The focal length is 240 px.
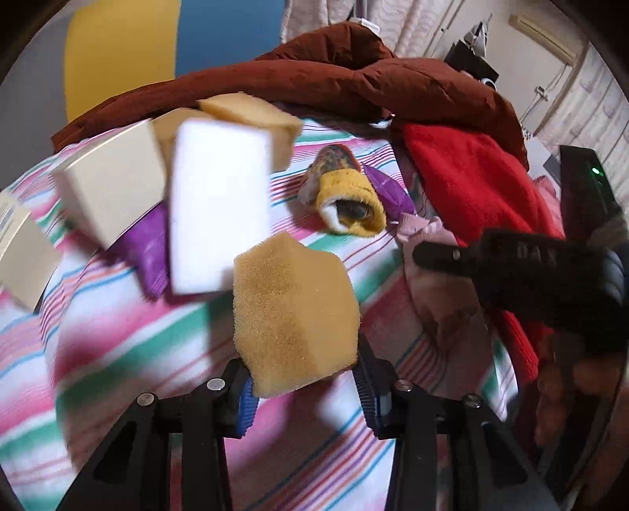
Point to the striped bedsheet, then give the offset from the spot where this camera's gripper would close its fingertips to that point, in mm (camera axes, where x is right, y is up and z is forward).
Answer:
[118,346], offset (-104, -5, -33)

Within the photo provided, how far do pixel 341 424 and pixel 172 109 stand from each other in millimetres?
351

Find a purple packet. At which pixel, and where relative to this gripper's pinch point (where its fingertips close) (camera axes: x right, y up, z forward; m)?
(146,252), offset (-0.085, 0.046, -0.025)

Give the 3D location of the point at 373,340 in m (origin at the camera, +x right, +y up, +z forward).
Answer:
(0.041, -0.042, 0.147)

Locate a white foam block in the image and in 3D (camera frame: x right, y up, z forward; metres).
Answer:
(220, 208), at (-0.049, 0.036, 0.125)

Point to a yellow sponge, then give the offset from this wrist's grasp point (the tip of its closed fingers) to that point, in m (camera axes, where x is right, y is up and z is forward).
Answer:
[293, 311], offset (-0.005, 0.022, -0.046)

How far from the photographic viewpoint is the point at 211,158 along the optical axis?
122mm

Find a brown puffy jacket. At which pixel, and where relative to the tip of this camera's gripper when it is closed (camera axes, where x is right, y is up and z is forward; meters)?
[315,79], offset (0.007, 0.270, 0.091)

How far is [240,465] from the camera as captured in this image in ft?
0.29

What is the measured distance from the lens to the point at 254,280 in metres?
0.09

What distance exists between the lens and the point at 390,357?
143mm

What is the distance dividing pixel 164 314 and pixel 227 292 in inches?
1.61

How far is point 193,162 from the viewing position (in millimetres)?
115

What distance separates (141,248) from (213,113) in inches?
5.04

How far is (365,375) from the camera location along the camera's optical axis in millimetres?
85

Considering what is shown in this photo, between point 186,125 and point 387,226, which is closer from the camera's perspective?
point 186,125

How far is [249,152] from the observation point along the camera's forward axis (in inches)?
5.44

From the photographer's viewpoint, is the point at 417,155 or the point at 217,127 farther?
the point at 417,155

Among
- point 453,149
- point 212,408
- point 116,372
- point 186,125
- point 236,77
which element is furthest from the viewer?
point 453,149

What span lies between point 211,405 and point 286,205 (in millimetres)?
160

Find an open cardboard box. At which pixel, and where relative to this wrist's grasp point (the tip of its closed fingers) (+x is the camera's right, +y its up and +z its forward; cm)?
(114, 185), offset (-9.5, 7.8, -4.7)

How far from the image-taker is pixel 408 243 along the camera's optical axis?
184 millimetres

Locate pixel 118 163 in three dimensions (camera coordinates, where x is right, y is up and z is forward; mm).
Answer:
(-93, 54, 81)
